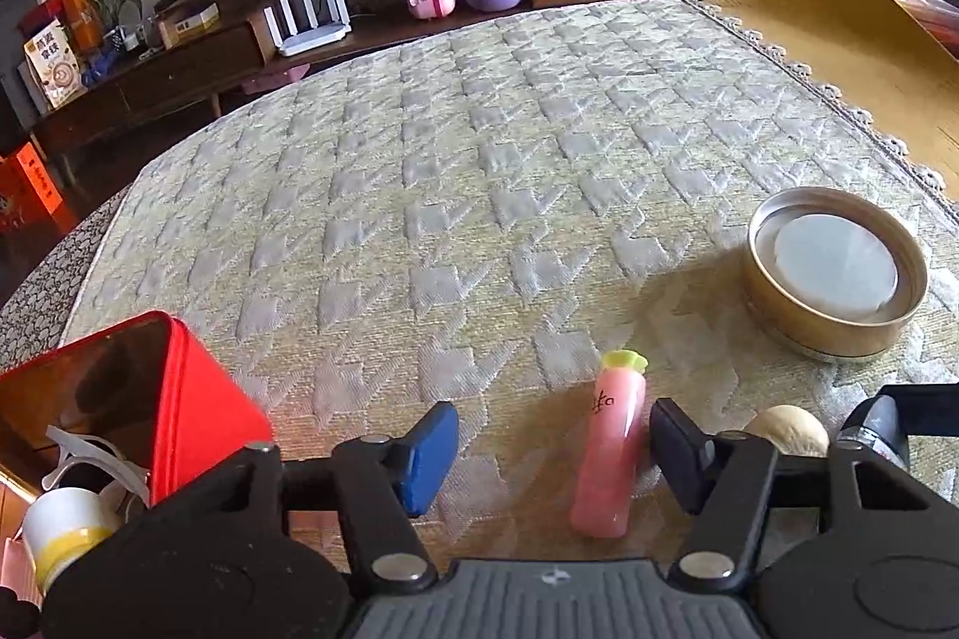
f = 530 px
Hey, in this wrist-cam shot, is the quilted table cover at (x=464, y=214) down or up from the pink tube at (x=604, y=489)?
up
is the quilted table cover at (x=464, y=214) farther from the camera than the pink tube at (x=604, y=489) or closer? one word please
farther
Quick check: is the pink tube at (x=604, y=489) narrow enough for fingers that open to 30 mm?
yep
